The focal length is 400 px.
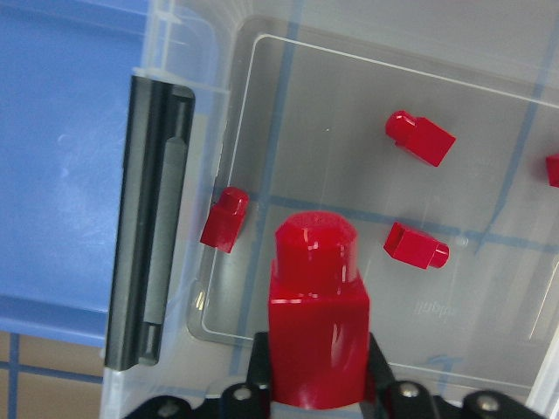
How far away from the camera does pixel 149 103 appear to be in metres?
0.172

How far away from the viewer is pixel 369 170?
378 mm

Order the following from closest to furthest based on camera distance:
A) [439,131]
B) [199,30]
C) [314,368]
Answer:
[314,368], [199,30], [439,131]

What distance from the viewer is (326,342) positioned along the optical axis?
0.132m

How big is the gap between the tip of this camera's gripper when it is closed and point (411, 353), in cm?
29.7

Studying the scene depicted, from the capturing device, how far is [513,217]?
1.265 feet

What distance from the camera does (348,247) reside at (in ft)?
0.451

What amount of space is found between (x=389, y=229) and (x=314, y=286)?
267 millimetres

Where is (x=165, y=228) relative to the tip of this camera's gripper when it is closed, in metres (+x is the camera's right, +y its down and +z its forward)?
(-0.067, -0.049, 0.030)

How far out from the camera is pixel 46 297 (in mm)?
442

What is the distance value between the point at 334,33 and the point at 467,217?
0.690ft

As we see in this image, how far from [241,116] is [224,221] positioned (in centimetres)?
9.9

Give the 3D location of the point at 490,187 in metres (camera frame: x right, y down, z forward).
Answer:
(0.194, -0.020, 0.379)

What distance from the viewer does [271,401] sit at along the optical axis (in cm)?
12.4

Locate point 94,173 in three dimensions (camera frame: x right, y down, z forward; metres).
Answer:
(-0.193, -0.036, 0.413)

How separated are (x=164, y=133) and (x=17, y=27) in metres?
0.314

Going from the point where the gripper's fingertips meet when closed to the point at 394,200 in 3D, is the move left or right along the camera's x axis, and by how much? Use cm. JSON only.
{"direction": "right", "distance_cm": 9.3}

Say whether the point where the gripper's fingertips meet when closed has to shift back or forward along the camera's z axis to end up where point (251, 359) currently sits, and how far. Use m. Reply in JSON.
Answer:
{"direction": "back", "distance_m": 0.025}

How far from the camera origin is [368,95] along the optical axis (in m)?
0.365

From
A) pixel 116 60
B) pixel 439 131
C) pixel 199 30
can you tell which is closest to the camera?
pixel 199 30

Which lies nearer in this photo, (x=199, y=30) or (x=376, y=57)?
(x=199, y=30)

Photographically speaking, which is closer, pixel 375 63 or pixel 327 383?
pixel 327 383

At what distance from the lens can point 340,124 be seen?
37.0cm

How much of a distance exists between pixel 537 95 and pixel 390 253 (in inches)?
7.71

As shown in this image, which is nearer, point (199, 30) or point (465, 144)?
point (199, 30)

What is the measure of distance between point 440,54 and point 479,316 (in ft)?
0.845

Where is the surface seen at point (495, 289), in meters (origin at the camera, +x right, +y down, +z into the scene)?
(0.211, 0.080, 0.401)
